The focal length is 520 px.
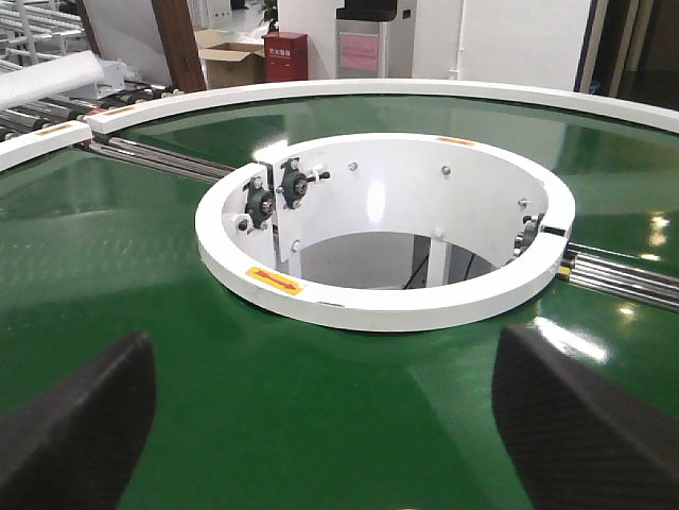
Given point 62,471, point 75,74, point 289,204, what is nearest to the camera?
point 62,471

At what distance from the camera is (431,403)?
0.525 m

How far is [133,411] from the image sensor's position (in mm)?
105

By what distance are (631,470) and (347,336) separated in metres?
0.553

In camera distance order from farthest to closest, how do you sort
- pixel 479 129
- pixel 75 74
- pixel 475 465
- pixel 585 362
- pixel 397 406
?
pixel 75 74 > pixel 479 129 > pixel 585 362 > pixel 397 406 > pixel 475 465

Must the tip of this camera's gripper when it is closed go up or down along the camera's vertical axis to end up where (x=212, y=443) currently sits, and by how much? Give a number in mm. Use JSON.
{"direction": "down", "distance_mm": 167}

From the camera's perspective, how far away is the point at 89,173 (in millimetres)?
1093

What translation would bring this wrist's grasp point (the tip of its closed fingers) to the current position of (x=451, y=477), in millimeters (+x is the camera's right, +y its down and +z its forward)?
(107, 179, 329)

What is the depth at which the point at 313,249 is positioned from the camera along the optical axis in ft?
3.920

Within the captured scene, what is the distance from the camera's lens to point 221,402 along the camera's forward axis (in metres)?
0.535

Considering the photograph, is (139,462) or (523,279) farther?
(523,279)

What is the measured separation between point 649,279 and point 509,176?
333 millimetres

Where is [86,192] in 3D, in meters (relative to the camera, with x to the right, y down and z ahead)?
(-0.452, -0.073, 1.001)

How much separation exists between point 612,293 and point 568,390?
26.97 inches

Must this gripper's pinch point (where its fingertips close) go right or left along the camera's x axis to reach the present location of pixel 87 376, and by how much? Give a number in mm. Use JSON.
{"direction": "left", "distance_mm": 45}

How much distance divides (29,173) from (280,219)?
528mm

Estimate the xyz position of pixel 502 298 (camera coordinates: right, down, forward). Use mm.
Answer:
(212, 80, 629)

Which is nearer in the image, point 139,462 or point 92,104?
point 139,462

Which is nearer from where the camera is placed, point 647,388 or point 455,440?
point 455,440

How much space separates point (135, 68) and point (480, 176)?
59.32 inches

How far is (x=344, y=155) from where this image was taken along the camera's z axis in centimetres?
113.1

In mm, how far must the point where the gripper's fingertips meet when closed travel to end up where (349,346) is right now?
491

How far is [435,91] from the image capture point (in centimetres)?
159.2

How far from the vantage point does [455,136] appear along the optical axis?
1.270 meters

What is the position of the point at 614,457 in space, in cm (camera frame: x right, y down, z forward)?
(4.2, 3.3, 7.7)

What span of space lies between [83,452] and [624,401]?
3.41 inches

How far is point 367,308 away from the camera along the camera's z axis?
60.2 centimetres
